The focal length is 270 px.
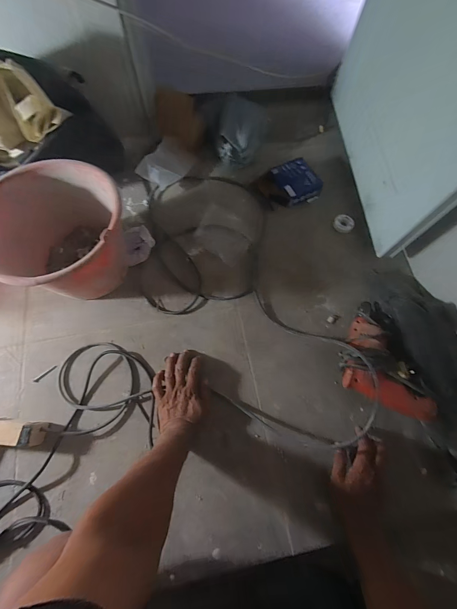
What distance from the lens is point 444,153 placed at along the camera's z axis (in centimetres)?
50.0

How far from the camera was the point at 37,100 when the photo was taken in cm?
51.7

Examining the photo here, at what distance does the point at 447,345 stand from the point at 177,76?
44.72 inches

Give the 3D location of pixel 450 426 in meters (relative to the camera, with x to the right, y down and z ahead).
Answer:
(0.453, 0.250, 0.548)

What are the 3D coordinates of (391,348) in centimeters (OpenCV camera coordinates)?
(37.6, 10.2, 61.8)

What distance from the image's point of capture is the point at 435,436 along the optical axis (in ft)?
1.843

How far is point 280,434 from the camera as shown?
56.3cm

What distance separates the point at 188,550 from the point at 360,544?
0.300 m

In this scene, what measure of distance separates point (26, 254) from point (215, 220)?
0.458m

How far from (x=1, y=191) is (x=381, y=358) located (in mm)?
848

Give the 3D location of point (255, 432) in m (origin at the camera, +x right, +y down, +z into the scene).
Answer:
(0.058, 0.272, 0.568)

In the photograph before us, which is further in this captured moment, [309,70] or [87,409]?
[309,70]

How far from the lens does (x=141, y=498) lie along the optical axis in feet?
1.023

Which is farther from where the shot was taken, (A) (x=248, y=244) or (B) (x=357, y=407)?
(A) (x=248, y=244)

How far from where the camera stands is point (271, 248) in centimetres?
71.6

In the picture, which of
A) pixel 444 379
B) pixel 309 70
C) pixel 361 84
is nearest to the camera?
pixel 444 379

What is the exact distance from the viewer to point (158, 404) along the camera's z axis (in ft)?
1.836

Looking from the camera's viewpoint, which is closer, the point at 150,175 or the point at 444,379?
the point at 444,379

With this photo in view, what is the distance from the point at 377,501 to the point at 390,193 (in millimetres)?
653

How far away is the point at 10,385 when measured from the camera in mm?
589

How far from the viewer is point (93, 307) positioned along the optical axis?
65.1cm

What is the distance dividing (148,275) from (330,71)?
2.753 feet

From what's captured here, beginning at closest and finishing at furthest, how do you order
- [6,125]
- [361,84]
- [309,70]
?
[6,125]
[361,84]
[309,70]
